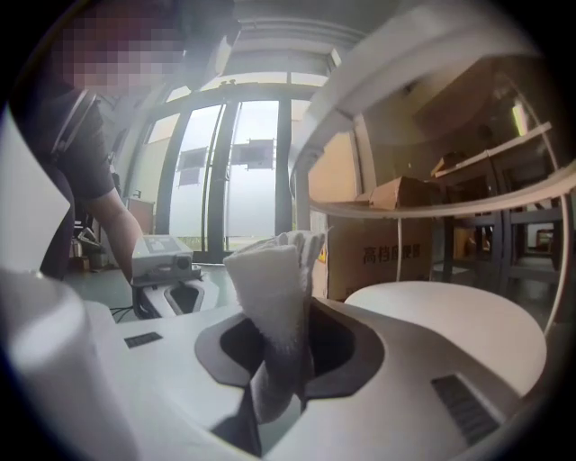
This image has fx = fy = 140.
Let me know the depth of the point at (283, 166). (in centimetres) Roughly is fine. About 153 cm from the camera.
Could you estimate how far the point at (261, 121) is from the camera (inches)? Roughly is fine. It's 62 in away.
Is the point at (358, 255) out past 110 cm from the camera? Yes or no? No.
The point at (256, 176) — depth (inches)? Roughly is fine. 61 in, roughly.
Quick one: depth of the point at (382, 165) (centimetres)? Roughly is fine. The point at (382, 165) sits about 134 cm away.
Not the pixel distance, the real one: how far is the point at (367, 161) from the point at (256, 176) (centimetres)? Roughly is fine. Best guess: 138 cm.
